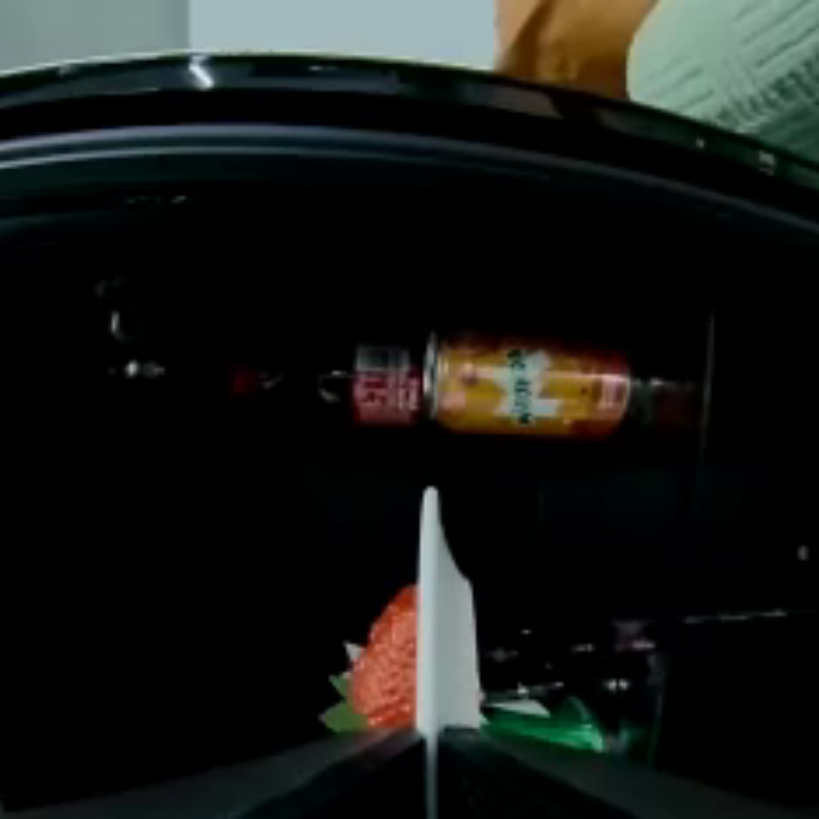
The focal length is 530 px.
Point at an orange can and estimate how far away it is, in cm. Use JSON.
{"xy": [488, 386], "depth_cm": 27.3}
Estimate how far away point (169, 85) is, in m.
0.127
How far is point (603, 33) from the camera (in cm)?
40.7
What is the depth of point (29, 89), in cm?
11.9
